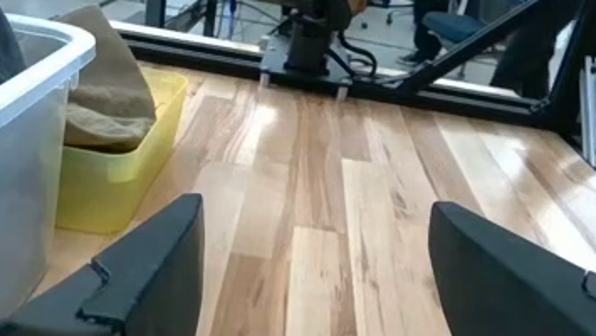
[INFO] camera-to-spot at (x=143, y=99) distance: 0.505 m
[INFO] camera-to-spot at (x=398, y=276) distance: 0.411 m
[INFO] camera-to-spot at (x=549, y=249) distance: 0.493 m
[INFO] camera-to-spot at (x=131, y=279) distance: 0.071 m
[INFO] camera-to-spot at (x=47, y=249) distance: 0.356 m
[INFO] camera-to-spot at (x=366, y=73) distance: 0.810 m
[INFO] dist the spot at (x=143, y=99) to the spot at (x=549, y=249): 0.395 m
